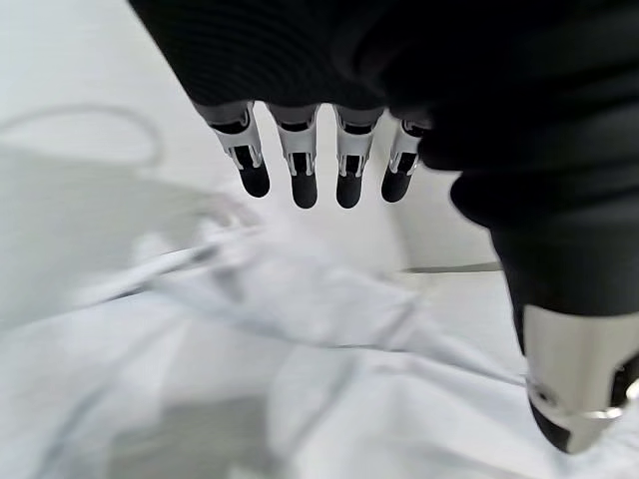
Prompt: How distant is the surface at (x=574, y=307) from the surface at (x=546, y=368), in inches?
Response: 1.1 in.

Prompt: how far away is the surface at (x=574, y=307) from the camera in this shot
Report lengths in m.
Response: 0.068 m.

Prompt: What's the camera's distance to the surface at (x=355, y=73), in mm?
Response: 61 mm.

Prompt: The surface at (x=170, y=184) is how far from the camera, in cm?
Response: 28.7 cm.

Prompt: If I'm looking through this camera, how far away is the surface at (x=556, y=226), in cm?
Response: 5.6 cm.

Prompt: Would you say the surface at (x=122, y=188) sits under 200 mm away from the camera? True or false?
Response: False.

